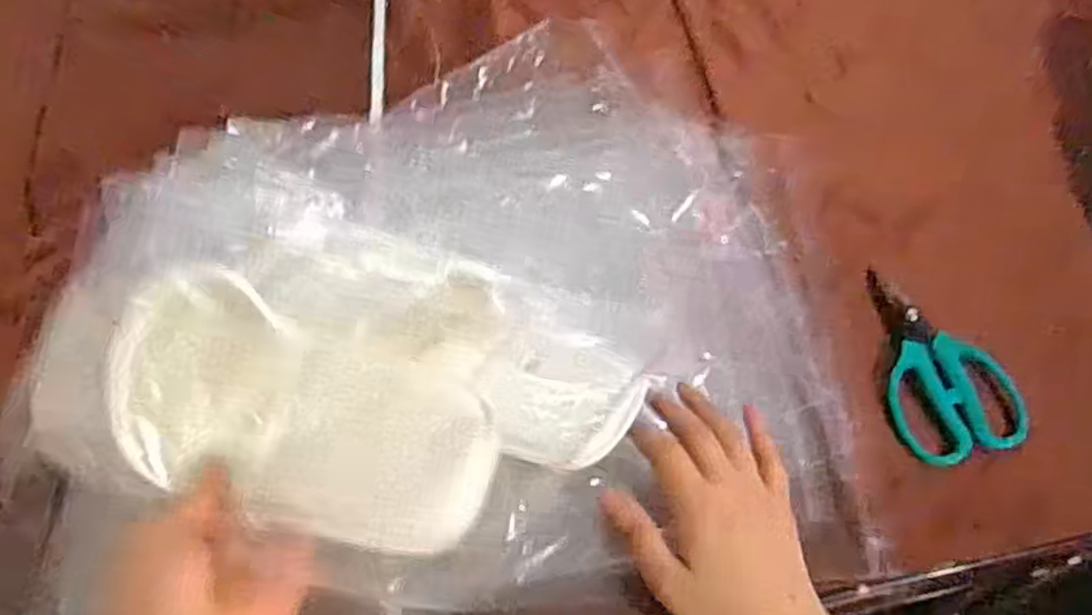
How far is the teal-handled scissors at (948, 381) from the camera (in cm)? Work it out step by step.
Opposite edges: (869, 296), (1029, 412)
True size across the view ≈ 13.2 cm
Apparent size = √((1029 − 869)² + (412 − 296)²) = 198 px
Focal length ≈ 800 px
Depth = focal length × true size ÷ apparent size = 800 × 13.2 ÷ 198 = 53.3 cm
